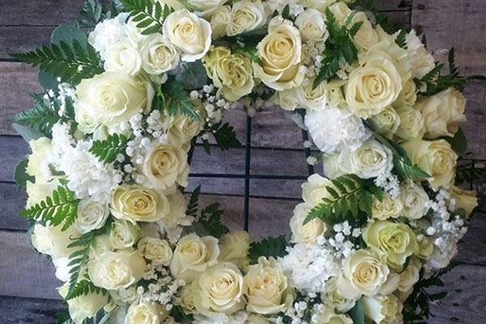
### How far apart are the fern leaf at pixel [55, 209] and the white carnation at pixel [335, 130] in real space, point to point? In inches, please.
11.7 inches or so.

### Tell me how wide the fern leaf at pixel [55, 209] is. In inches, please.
roughly 1.6 inches

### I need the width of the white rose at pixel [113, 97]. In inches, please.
I'd put it at 2.9 inches.

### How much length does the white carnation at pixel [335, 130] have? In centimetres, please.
6.7 centimetres end to end.

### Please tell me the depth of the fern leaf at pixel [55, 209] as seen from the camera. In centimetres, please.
105.1 centimetres, roughly.

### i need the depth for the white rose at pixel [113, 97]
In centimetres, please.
The white rose at pixel [113, 97] sits about 102.7 centimetres away.

